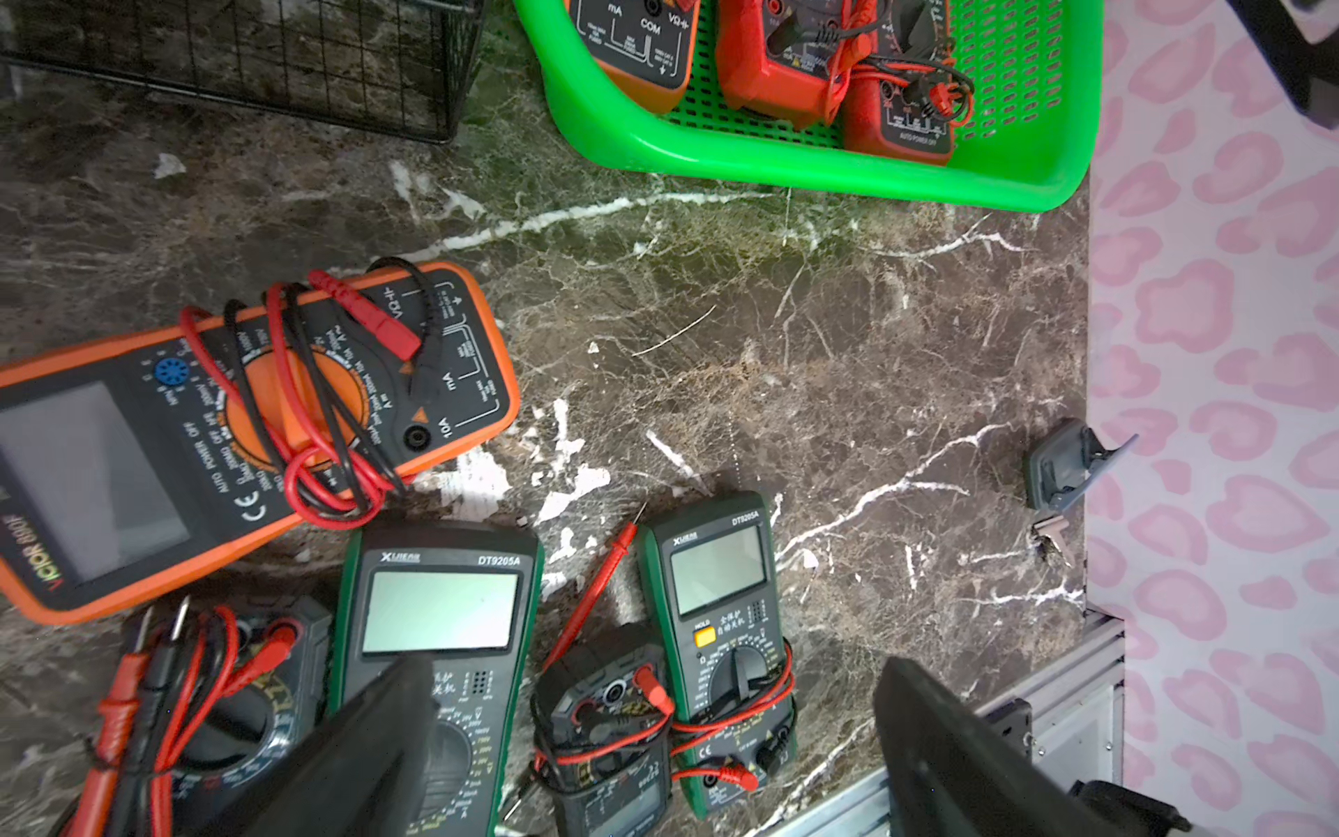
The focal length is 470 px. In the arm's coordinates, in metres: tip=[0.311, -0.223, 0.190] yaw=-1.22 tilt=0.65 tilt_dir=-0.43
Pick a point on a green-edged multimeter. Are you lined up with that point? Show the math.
Green-edged multimeter: at (439, 591)
Spot straight below the gripper: (499, 511)
Offset right in the picture ≈ -0.031 m
Offset up in the picture ≈ -0.027 m
Picture right, in the arm's axes = (cos(yaw), sin(yaw)) = (cos(-1.22), sin(-1.22)) = (0.344, -0.939)
Picture up, in the arm's axes = (-sin(yaw), cos(yaw)) = (0.939, 0.344)
Move = offset right × picture right + offset up × picture up = -0.031 × (0.344, -0.939) + (-0.027) × (0.939, 0.344) = (-0.036, 0.020) m
Goal = tip + move = (0.311, -0.223) + (-0.036, 0.020) = (0.275, -0.203) m
Distance to move = √((-0.036)² + 0.020²) = 0.041 m
Lined up (within 0.02 m)? 0.041 ≥ 0.02, so no
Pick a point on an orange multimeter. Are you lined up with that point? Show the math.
Orange multimeter: at (141, 483)
Spot straight below the gripper: (499, 511)
Offset right in the picture ≈ -0.123 m
Offset up in the picture ≈ 0.029 m
Picture right, in the arm's axes = (cos(yaw), sin(yaw)) = (cos(-1.22), sin(-1.22)) = (0.344, -0.939)
Picture up, in the arm's axes = (-sin(yaw), cos(yaw)) = (0.939, 0.344)
Move = offset right × picture right + offset up × picture up = -0.123 × (0.344, -0.939) + 0.029 × (0.939, 0.344) = (-0.015, 0.125) m
Goal = tip + move = (0.311, -0.223) + (-0.015, 0.125) = (0.296, -0.098) m
Distance to move = √((-0.015)² + 0.125²) = 0.126 m
Lined up (within 0.02 m)? 0.126 ≥ 0.02, so no
